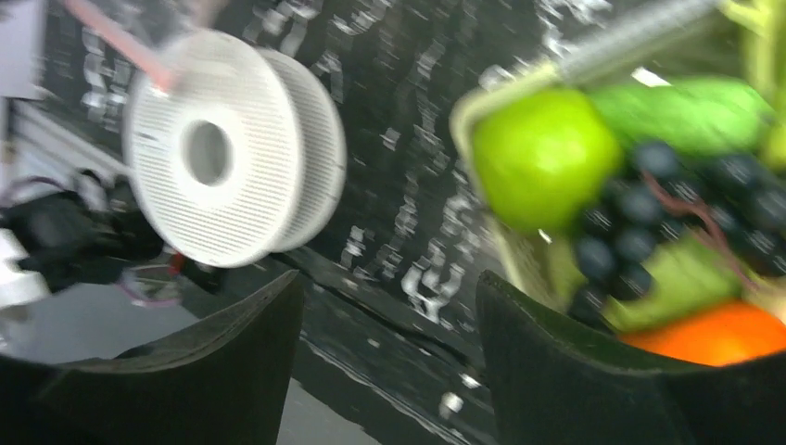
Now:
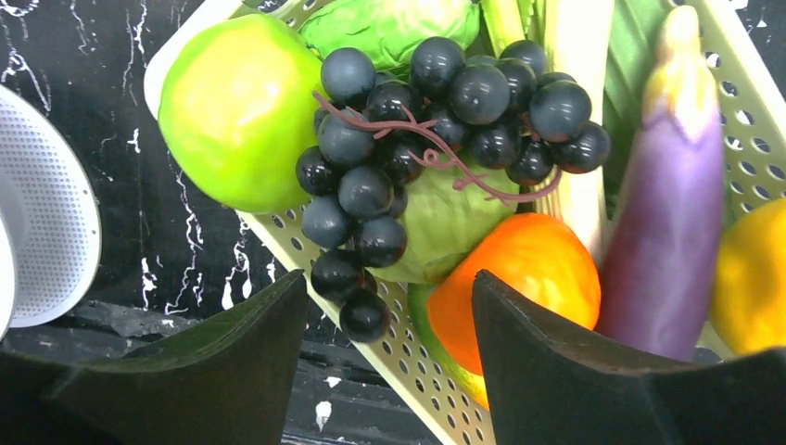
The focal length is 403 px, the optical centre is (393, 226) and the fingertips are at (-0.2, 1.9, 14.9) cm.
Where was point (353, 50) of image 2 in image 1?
[666, 145]
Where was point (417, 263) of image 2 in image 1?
[635, 308]
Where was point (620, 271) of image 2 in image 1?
out of view
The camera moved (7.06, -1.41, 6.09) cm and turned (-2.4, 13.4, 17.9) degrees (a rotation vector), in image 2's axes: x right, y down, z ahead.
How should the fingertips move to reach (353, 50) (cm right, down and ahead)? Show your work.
Same point in image 1: (666, 145)
Lens distortion: small
With the camera's turn undone = (666, 145) rotated by (2.4, -13.4, -17.9) degrees = (514, 78)
Disparity in x = 514 - 353 = 161 px
Pixels from centre = 514 - 393 = 121 px
Depth = (focal length · move right - pixels from centre · move ahead) / disparity = (403 · 7.06 - 121 · 6.09) / 161 = (2845.18 - 736.89) / 161 = 2108.29 / 161 = 13.1 cm
Right of the camera = (x - centre x) · depth / focal length = (353 - 393) · 13.1 / 403 = -1.3 cm
Down from the camera = (y - centre y) · depth / focal length = (50 - 226) · 13.1 / 403 = -5.7 cm
Offset = (right, down, depth) - fingertips = (-1.3, -5.7, 13.1) - (-0.2, 1.9, 14.9) = (-1.1, -7.6, -1.8) cm
Between the fingers? no
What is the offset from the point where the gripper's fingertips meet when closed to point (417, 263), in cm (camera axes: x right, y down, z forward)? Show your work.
Same point in image 1: (635, 308)
Lens distortion: small
With the camera's turn undone = (635, 308) rotated by (2.4, -13.4, -17.9) degrees = (530, 227)
Disparity in x = 530 - 417 = 113 px
Pixels from centre = 530 - 393 = 137 px
Depth = (focal length · move right - pixels from centre · move ahead) / disparity = (403 · 7.06 - 137 · 6.09) / 113 = (2845.18 - 834.33) / 113 = 2010.85 / 113 = 17.8 cm
Right of the camera = (x - centre x) · depth / focal length = (417 - 393) · 17.8 / 403 = 1.1 cm
Down from the camera = (y - centre y) · depth / focal length = (263 - 226) · 17.8 / 403 = 1.6 cm
Offset = (right, down, depth) - fingertips = (1.1, 1.6, 17.8) - (-0.2, 1.9, 14.9) = (1.3, -0.3, 2.9) cm
Between the fingers? no
